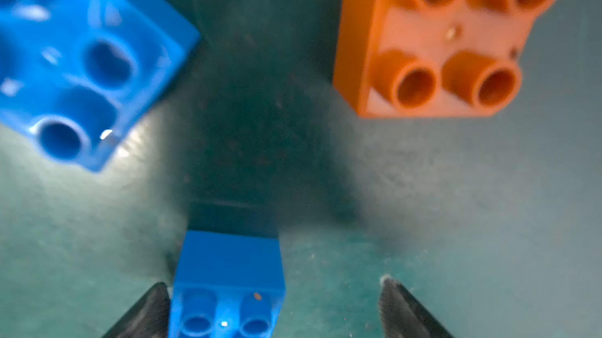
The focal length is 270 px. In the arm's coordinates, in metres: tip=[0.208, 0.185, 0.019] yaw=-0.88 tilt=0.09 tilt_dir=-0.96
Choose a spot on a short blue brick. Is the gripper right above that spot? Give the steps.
Short blue brick: at (226, 301)
Where the gripper would land: (271, 299)
Error right in the picture ≈ -0.013 m
Error up in the picture ≈ 0.014 m
Picture right, in the arm's axes = (cos(yaw), sin(yaw)) = (cos(-0.88), sin(-0.88)) = (0.637, -0.771)
Picture up, in the arm's axes = (-sin(yaw), cos(yaw)) = (0.771, 0.637)
Move = error right * picture right + error up * picture up = -0.013 * (0.637, -0.771) + 0.014 * (0.771, 0.637) = (0.003, 0.019) m
Target = tip + move = (0.208, 0.185) + (0.003, 0.019) = (0.211, 0.204) m
Distance to move = sqrt(0.003^2 + 0.019^2) = 0.019 m
Lined up (within 0.02 m)? 0.019 < 0.02, so yes
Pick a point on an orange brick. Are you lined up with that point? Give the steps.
Orange brick: at (444, 18)
Where the gripper would land: (271, 299)
Error right in the picture ≈ 0.032 m
Error up in the picture ≈ 0.084 m
Picture right, in the arm's axes = (cos(yaw), sin(yaw)) = (cos(-0.88), sin(-0.88)) = (0.637, -0.771)
Picture up, in the arm's axes = (-sin(yaw), cos(yaw)) = (0.771, 0.637)
Move = error right * picture right + error up * picture up = 0.032 * (0.637, -0.771) + 0.084 * (0.771, 0.637) = (0.085, 0.029) m
Target = tip + move = (0.208, 0.185) + (0.085, 0.029) = (0.293, 0.214) m
Distance to move = sqrt(0.085^2 + 0.029^2) = 0.090 m
Lined up (within 0.02 m)? 0.090 >= 0.02, so no
